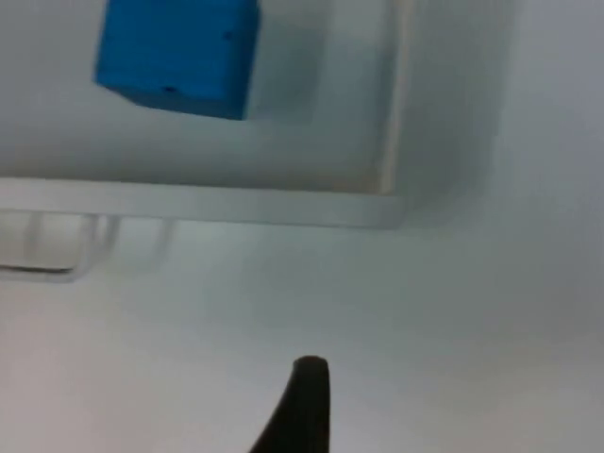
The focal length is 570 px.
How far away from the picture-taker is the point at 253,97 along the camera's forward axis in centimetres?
27.9

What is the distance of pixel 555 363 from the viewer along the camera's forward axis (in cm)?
25.9

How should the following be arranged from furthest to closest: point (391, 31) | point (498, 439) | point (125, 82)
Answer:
1. point (391, 31)
2. point (498, 439)
3. point (125, 82)

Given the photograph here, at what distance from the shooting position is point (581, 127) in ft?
0.88

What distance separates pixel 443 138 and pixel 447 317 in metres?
0.08

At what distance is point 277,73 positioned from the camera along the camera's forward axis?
11.02 inches

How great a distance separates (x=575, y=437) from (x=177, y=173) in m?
0.22

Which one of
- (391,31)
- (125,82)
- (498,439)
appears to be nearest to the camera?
(125,82)

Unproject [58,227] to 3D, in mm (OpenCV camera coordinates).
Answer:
(-116, -7, 278)

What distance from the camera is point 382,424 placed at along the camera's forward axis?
0.859 ft

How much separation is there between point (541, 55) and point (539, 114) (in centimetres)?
2.9

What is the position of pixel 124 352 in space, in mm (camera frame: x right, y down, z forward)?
(-83, 51, 271)

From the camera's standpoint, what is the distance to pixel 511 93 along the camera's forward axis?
10.73 inches

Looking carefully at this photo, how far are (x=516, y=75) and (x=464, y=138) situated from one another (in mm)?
39

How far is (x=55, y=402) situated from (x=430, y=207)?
198mm

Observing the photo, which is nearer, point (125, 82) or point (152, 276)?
point (125, 82)

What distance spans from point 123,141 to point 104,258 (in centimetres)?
5.8

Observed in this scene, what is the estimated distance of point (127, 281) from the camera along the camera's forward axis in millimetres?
274

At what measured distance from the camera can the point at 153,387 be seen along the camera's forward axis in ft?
0.88

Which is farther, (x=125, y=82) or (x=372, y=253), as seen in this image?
(x=372, y=253)

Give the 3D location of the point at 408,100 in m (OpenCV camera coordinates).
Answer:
(0.051, -0.068, 0.275)

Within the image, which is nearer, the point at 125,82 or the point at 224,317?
the point at 125,82

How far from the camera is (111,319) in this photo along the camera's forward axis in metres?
0.27
